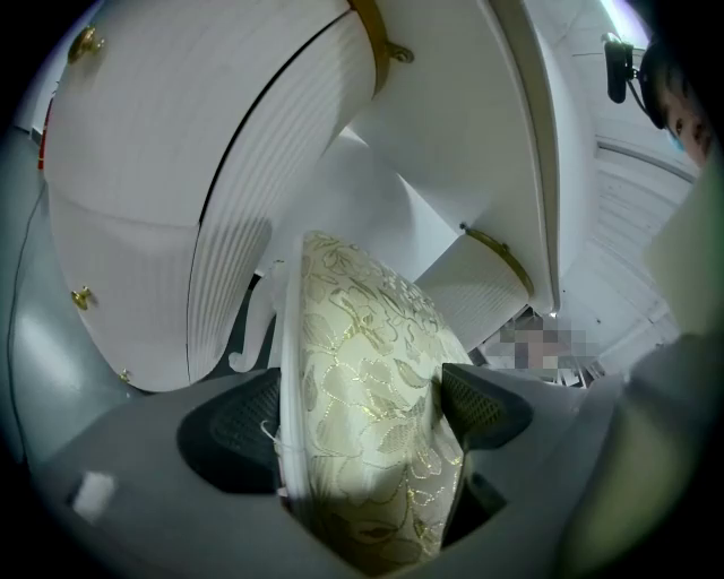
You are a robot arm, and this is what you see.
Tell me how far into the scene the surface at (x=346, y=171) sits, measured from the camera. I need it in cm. 43.2 cm, roughly.
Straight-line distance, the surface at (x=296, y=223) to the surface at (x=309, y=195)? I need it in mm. About 95 mm apart.
